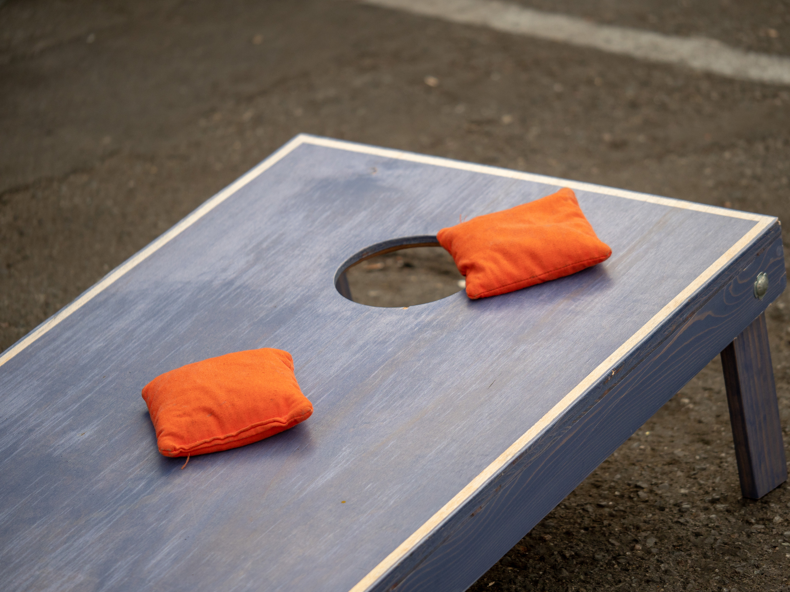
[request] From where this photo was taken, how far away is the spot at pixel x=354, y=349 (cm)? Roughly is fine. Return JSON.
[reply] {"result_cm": 116}
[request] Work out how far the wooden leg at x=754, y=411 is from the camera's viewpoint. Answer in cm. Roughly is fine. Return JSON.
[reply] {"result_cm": 131}
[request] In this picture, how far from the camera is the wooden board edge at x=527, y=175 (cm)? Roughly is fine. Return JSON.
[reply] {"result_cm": 136}
